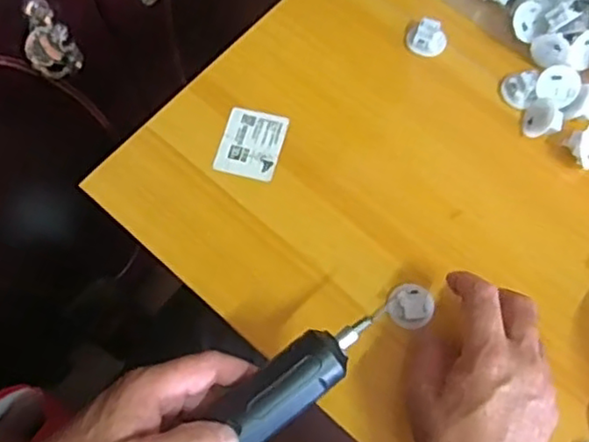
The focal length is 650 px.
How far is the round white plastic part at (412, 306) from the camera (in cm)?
48.1
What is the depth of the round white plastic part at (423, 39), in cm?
55.8
